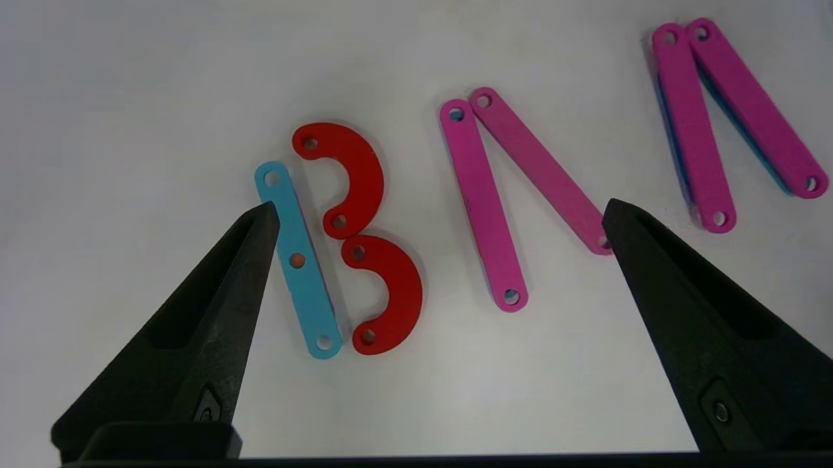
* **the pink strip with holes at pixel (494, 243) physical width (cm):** 2.1
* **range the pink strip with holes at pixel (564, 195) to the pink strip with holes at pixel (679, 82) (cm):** 9.7
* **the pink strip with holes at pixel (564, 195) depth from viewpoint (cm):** 25.6
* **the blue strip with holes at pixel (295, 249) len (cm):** 12.0
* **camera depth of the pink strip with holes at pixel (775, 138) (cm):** 25.3
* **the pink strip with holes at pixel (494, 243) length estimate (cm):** 13.3
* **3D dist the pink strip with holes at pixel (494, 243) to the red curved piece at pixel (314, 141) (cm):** 12.6
